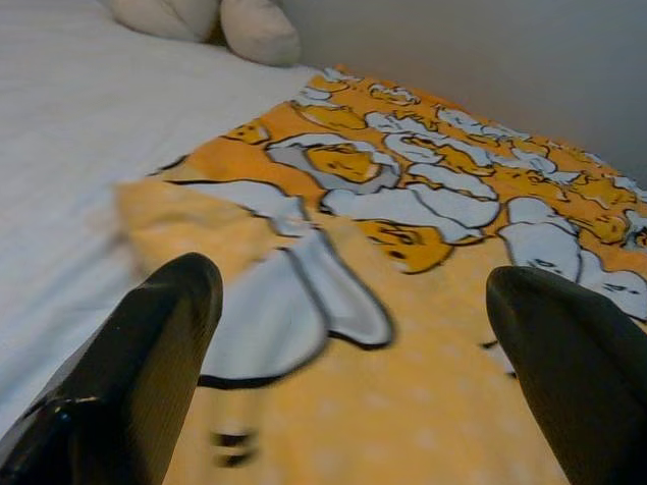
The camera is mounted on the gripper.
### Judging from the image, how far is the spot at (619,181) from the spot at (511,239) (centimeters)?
The distance from the spot at (619,181) to the spot at (511,239) is 55.8 cm.

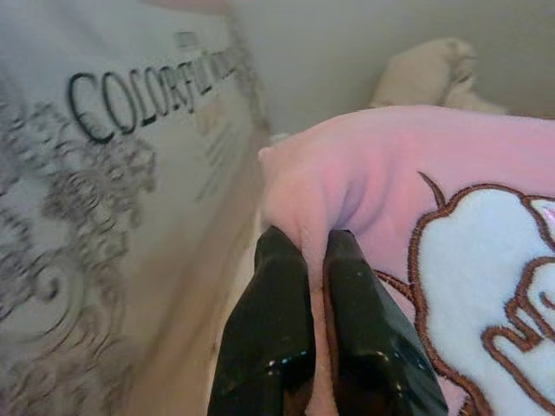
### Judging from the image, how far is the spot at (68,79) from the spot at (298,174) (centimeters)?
The distance from the spot at (68,79) to the spot at (298,174) is 25.7 cm.

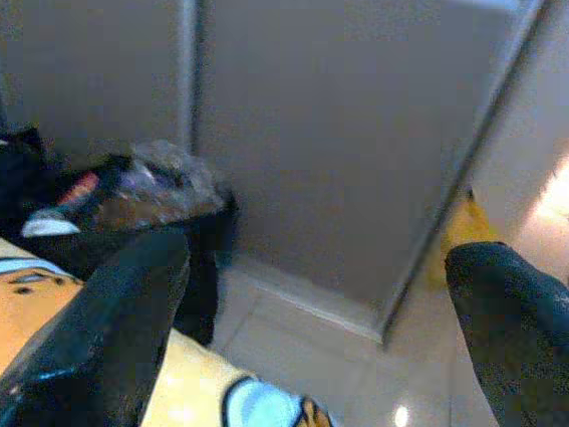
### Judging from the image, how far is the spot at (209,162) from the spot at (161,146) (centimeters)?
The distance from the spot at (209,162) to the spot at (161,146) is 12.0 cm.

